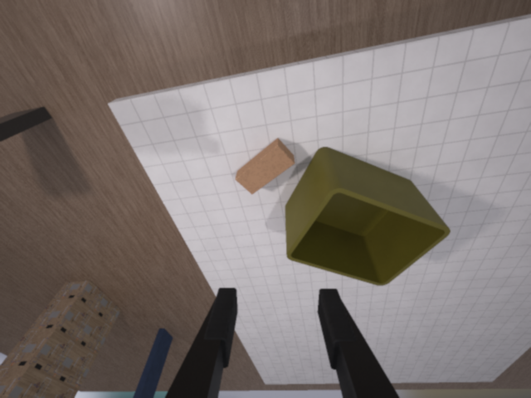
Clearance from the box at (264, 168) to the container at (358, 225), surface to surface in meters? 0.030
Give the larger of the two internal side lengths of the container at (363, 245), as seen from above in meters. 0.174
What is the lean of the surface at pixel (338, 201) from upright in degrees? 90
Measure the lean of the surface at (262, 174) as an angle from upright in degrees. 90
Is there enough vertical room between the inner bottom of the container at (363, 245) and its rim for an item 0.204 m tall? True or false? False.
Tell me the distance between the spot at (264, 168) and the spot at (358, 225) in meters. 0.231
